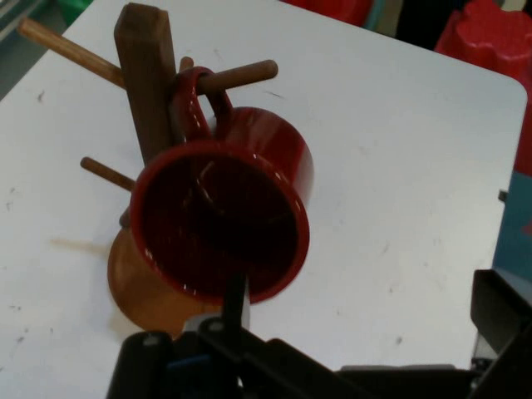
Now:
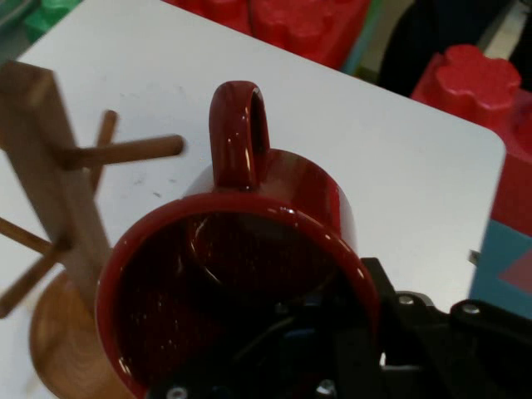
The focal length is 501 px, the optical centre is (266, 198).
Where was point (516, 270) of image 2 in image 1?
out of view
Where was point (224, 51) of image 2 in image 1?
[253, 17]
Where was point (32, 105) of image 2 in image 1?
[156, 38]
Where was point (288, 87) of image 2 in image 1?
[317, 48]
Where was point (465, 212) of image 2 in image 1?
[493, 154]
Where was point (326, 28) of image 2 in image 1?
out of view
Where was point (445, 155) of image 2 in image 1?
[471, 103]
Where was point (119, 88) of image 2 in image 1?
hidden
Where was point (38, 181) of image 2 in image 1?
[149, 111]
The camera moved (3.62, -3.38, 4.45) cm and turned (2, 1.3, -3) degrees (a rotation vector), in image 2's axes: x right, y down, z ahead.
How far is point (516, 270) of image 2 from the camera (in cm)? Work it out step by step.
In image 1: out of view, so can't triangulate
Depth ≈ 96.7 cm
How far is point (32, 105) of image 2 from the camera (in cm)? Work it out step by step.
In image 1: (156, 38)
Lens distortion: small
Without the rotation = (156, 38) rotated by (-2, -1.3, 3) degrees = (153, 51)
Shift in x = 153 − 32 = 121 px
Pixels from centre = 153 − 266 = -113 px
Depth = (focal length × move right − pixels from centre × move ahead) ÷ shift = (501 × 3.62 − (-113) × 4.45) ÷ 121 = (1813.62 − (-502.85)) ÷ 121 = 2316.47 ÷ 121 = 19.1 cm
